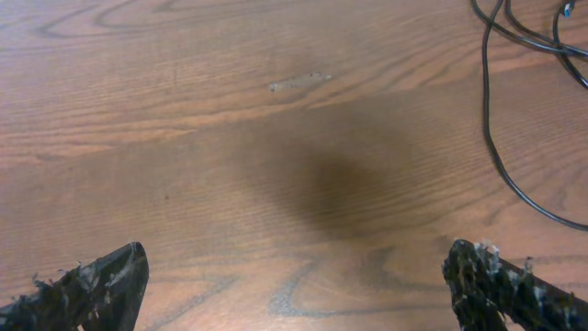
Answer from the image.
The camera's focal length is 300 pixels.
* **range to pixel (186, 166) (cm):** 35
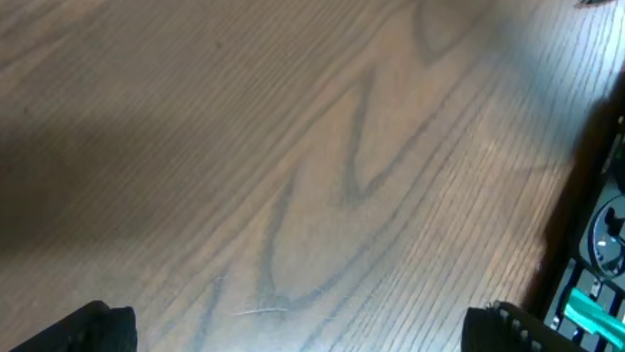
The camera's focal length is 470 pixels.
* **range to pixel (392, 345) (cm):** 32
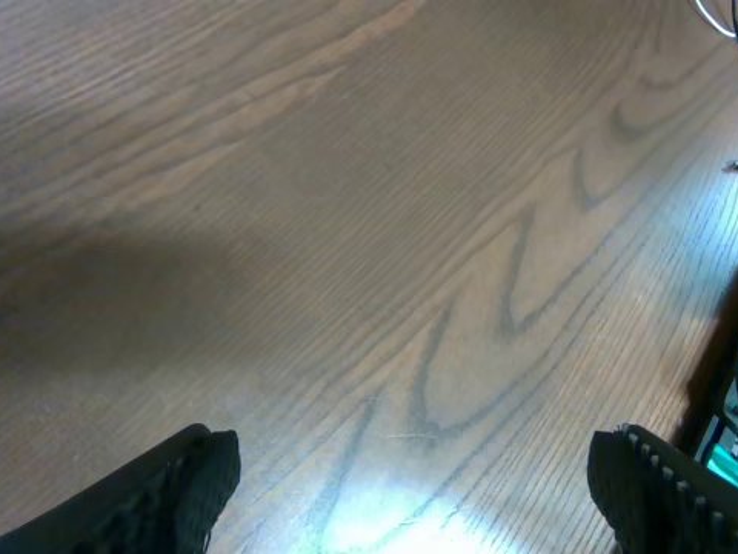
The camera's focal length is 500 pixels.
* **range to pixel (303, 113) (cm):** 37
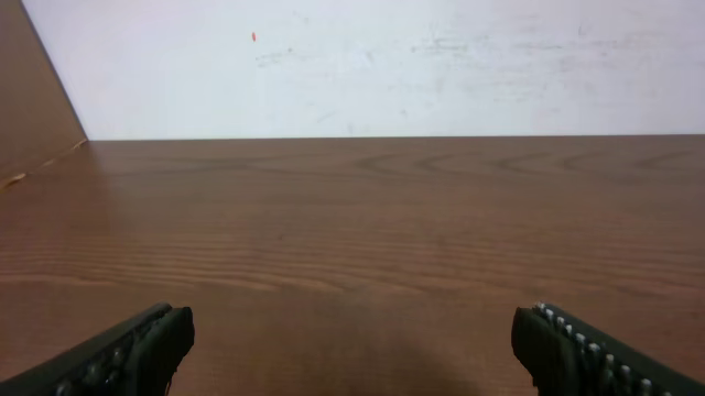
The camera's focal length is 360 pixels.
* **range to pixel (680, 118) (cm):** 57
